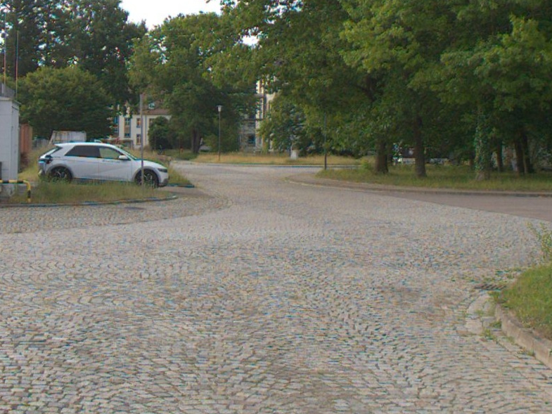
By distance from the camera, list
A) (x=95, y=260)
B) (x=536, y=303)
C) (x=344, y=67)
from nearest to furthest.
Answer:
(x=536, y=303) → (x=95, y=260) → (x=344, y=67)

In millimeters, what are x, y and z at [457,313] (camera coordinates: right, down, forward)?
(1936, 1086, 12546)

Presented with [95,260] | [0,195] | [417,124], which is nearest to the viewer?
[95,260]

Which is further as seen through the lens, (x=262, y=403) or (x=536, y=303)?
(x=536, y=303)

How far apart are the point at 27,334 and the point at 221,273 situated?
18.3 feet

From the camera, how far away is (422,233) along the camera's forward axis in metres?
22.3

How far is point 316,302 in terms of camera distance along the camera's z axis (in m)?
12.5

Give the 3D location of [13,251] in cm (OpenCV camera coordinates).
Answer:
(-386, 64, 1652)

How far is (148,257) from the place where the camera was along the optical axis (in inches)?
656

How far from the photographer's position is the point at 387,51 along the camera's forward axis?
43.2m

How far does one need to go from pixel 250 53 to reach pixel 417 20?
1546 centimetres

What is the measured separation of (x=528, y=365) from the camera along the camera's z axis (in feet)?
30.7

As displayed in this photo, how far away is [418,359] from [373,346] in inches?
22.9

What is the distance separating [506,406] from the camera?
7736 millimetres

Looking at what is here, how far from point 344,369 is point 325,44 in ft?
135

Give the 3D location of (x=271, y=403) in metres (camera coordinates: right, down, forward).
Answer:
(-0.04, 1.20, 7.39)

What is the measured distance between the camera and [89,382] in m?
7.69

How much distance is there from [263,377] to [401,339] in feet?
8.12

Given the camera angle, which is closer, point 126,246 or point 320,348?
point 320,348

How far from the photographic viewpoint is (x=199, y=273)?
1477 centimetres

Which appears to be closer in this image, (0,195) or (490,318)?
(490,318)

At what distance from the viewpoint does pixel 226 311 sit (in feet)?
37.4

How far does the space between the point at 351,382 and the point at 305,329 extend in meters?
2.28
